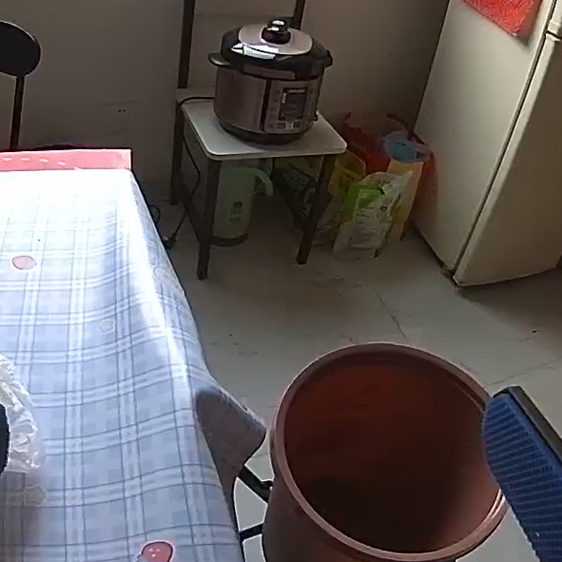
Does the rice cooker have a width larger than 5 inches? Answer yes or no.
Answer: Yes
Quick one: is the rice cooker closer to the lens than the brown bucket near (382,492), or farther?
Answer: Farther
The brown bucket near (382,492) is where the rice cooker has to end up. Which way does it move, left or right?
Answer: Right
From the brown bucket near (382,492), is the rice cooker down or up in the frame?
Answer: Up
